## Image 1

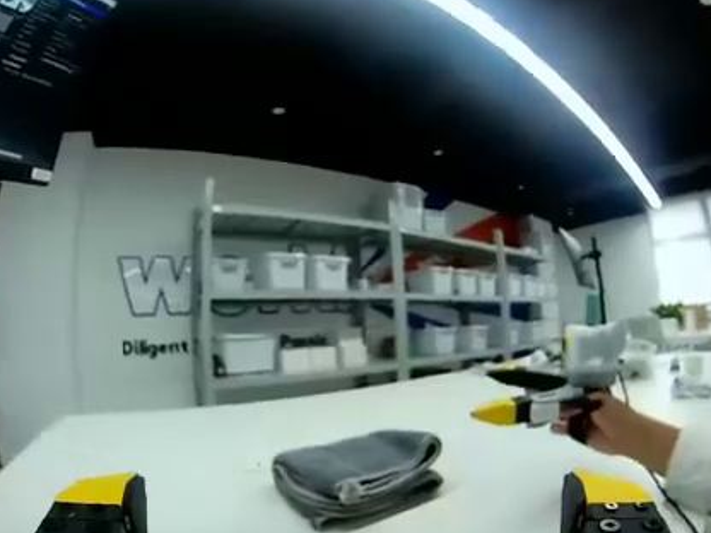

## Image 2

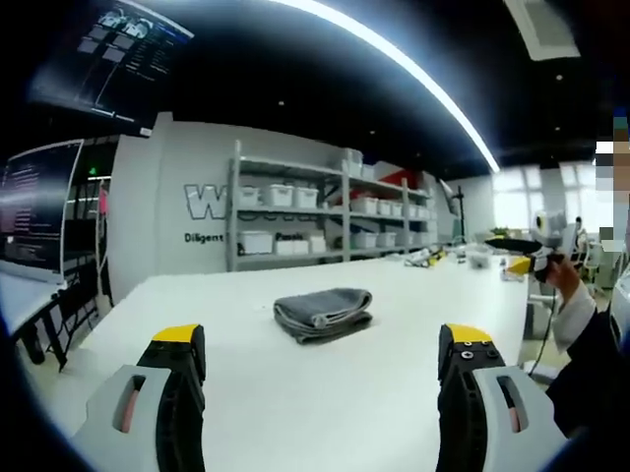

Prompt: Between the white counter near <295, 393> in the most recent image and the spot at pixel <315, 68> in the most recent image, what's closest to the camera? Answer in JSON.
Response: {"value": "white counter near <295, 393> in the most recent image"}

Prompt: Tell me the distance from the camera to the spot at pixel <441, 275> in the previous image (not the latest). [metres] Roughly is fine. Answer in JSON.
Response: {"value_m": 3.3}

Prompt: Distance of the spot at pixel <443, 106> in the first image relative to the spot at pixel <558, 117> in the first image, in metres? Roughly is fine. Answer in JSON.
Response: {"value_m": 1.3}

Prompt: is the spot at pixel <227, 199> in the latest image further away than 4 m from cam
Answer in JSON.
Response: {"value": false}

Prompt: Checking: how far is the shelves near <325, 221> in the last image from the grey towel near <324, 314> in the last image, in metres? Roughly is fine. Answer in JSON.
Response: {"value_m": 3.0}

